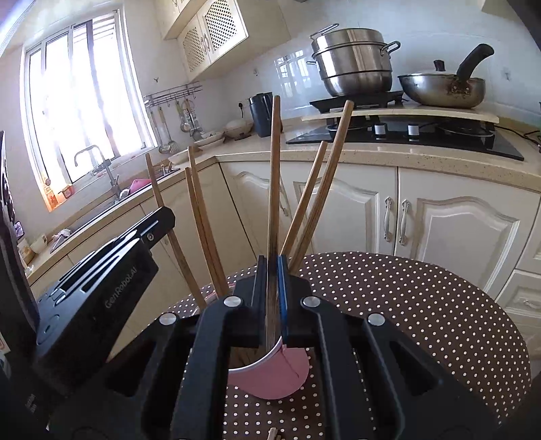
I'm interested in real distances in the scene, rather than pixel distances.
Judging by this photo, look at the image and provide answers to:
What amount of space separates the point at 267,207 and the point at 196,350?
86.0cm

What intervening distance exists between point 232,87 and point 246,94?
0.158 m

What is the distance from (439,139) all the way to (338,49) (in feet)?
1.350

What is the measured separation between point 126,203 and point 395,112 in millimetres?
1011

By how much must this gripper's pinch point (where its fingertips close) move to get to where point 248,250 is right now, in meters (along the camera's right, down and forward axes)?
(-0.148, 0.214, 1.100)

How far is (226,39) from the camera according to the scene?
33.13 inches

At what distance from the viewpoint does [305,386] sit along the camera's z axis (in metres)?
0.155

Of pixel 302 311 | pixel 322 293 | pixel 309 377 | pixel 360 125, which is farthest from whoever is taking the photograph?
pixel 360 125

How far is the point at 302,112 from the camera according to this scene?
1209 mm

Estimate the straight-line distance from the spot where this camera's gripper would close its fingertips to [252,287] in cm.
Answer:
3.9

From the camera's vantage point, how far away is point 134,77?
101.6 cm

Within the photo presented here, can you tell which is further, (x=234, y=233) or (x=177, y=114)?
(x=177, y=114)

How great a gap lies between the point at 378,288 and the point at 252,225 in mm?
894

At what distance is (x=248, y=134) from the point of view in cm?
140.7

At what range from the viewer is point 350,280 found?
10.44 inches

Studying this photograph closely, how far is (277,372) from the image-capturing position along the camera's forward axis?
0.386 feet

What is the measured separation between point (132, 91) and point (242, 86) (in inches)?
33.10

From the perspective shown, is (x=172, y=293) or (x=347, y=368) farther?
(x=172, y=293)

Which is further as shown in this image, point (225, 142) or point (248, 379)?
point (225, 142)

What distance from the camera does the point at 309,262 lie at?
321 millimetres

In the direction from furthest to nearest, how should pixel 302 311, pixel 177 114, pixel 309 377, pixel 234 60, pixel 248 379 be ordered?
pixel 177 114 → pixel 234 60 → pixel 309 377 → pixel 248 379 → pixel 302 311

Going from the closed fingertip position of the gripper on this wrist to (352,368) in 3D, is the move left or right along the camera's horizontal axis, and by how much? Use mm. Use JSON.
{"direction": "right", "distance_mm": 21}

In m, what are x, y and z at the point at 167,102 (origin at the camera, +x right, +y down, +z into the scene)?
(-0.749, -0.756, 1.213)

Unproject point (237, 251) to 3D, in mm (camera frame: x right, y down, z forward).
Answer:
(-202, 253, 1184)

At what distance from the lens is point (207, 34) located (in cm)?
89.8

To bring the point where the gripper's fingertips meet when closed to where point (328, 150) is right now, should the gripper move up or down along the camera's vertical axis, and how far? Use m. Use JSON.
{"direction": "up", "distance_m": 0.191}

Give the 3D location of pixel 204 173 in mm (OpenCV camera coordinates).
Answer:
(-328, -168, 955)
